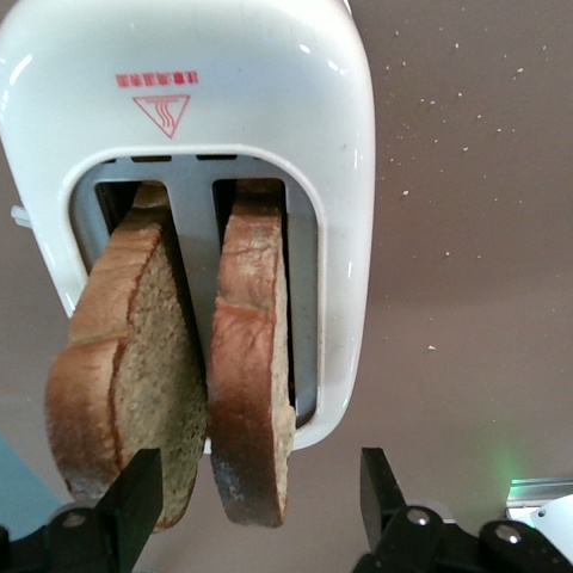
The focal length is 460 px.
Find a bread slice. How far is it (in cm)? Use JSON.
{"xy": [252, 359], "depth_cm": 12.7}
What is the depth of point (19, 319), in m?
0.408
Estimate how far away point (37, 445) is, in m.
0.526
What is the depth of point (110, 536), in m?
0.115
